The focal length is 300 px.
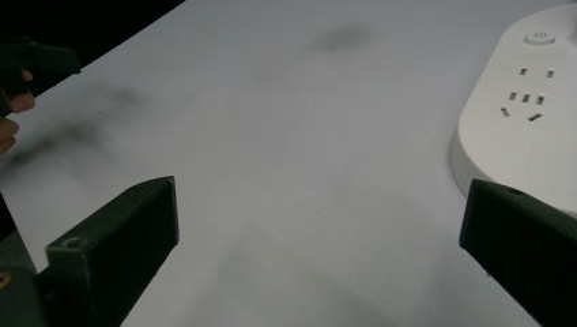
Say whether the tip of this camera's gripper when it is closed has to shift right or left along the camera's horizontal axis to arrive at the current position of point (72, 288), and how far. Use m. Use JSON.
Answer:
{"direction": "left", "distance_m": 0.050}

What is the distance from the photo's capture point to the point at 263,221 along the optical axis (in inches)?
7.87

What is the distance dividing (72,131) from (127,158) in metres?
0.136

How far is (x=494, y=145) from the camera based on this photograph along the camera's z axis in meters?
0.151

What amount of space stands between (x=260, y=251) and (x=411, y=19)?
0.907 ft

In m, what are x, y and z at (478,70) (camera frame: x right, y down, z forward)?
(0.149, -0.073, 0.229)

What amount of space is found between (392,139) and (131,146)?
0.257 m

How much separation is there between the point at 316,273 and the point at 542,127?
14.0cm

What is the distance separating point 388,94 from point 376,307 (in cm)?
16.4

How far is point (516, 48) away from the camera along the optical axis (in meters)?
0.192

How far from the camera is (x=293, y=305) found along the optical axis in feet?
0.523

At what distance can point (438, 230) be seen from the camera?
16.2 centimetres

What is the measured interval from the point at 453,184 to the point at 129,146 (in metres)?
0.297

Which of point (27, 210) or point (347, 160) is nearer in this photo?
point (347, 160)

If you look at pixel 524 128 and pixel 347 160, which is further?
pixel 347 160

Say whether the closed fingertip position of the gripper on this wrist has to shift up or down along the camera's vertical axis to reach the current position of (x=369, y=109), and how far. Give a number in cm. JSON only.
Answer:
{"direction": "up", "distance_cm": 5.0}

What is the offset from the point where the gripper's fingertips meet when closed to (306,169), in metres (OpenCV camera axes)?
(0.005, -0.002, 0.105)

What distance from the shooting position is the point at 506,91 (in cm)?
17.2

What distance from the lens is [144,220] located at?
74mm

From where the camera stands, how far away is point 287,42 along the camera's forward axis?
35.1 centimetres

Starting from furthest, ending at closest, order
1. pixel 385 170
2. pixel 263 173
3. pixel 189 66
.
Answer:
pixel 189 66, pixel 263 173, pixel 385 170

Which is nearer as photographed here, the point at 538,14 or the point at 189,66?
the point at 538,14

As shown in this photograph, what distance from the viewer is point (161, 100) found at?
0.353m

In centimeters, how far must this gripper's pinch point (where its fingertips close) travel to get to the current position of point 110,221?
6.7

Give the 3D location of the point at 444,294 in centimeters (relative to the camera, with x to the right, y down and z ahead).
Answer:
(7.5, 6.4, 14.2)

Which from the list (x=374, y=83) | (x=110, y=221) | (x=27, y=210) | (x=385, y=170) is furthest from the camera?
(x=27, y=210)

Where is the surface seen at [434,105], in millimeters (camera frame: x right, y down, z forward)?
(109, -43, 220)
